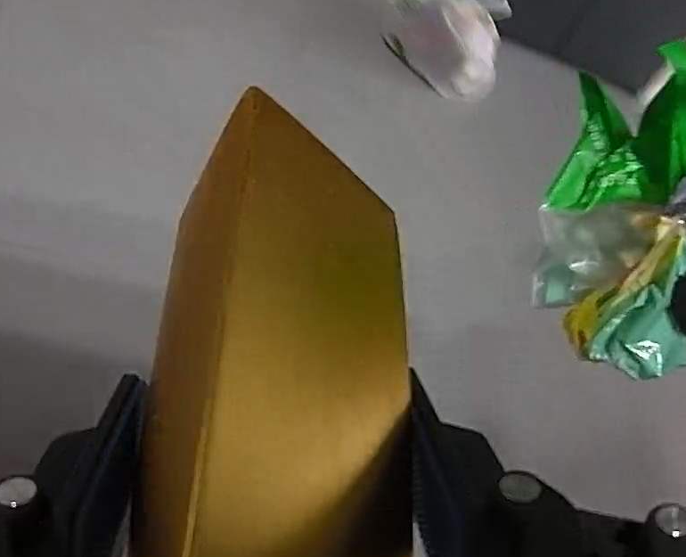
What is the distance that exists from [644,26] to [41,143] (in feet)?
5.516

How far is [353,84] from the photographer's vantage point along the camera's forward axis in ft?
4.012

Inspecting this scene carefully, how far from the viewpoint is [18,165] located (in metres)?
0.875

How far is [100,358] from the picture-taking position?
0.784 m

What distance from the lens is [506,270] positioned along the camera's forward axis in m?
1.109

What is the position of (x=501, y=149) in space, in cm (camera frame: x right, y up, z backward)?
(39.2, 30.9, -127.9)

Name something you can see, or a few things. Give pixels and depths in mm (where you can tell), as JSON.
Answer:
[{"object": "tied white plastic bag", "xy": [449, 33], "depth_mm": 1181}, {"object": "gold box", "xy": [280, 349]}, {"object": "wrappers", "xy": [636, 225], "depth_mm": 127}]

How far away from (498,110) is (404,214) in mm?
490

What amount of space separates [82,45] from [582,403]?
1317mm

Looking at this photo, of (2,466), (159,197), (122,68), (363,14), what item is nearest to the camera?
(2,466)

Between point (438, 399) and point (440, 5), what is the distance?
889 millimetres

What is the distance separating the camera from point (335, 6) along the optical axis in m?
1.357

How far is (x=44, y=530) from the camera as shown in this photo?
64 mm

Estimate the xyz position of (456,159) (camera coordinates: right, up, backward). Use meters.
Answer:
(0.262, 0.265, -1.210)

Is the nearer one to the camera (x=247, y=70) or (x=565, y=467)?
(x=565, y=467)

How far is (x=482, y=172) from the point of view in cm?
122.0

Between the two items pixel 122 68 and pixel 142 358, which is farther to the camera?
pixel 122 68

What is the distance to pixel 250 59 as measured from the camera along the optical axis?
116.7cm
